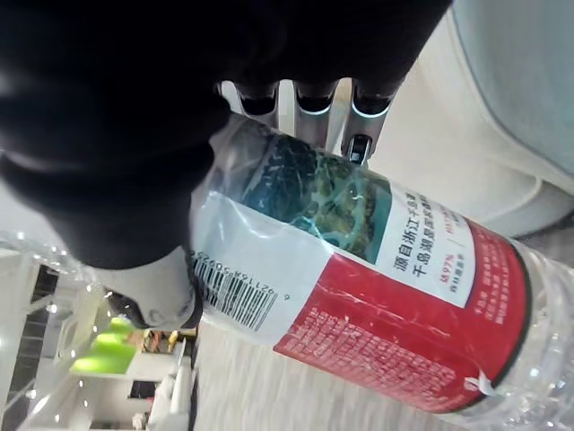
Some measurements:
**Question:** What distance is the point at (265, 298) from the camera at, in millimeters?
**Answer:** 87 mm

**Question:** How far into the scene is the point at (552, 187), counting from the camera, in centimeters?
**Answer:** 37.8 cm

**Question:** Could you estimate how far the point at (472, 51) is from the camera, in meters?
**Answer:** 0.314 m

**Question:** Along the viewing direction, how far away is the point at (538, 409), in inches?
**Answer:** 3.3 in

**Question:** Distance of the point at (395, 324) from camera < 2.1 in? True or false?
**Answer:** false

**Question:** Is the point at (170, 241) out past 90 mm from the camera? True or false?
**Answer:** false

